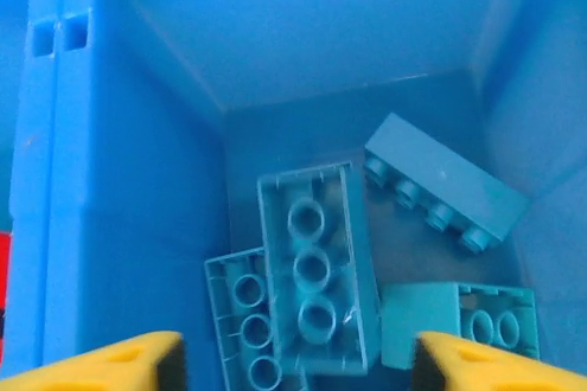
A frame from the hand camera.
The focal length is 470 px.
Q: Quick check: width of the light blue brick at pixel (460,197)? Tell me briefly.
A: About 2.7 cm.
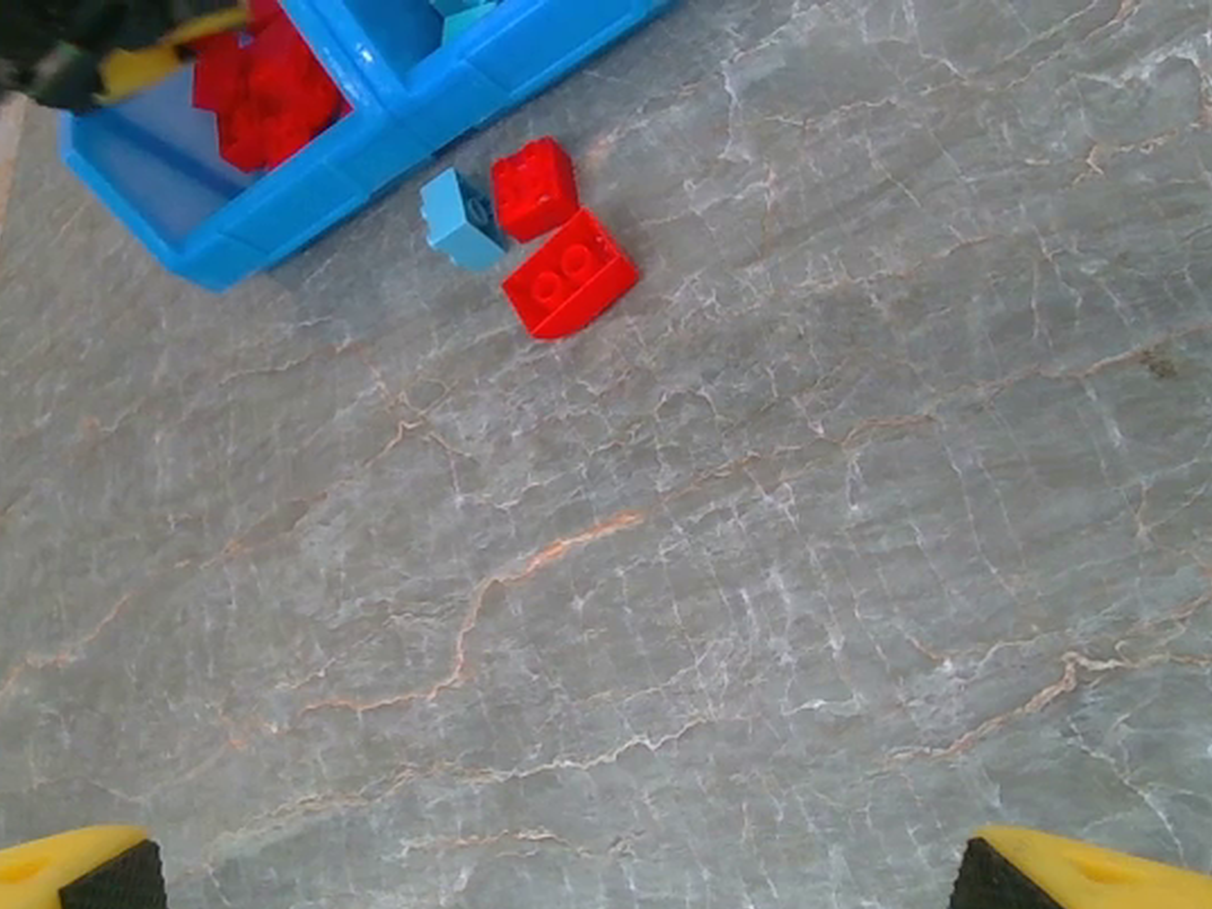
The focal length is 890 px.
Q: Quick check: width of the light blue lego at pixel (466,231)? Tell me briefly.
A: About 4.5 cm.
